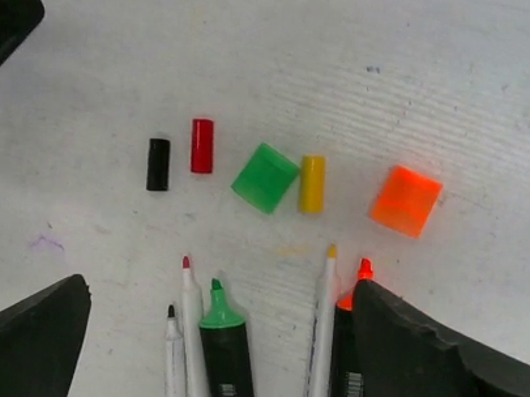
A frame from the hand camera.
Q: From this photo, how wide is the green cap at (x=268, y=175) in cm?
A: 2.6 centimeters.
Q: How far is the black cap at (x=159, y=148) from me, looking through this camera in cm?
A: 29.4 centimeters.
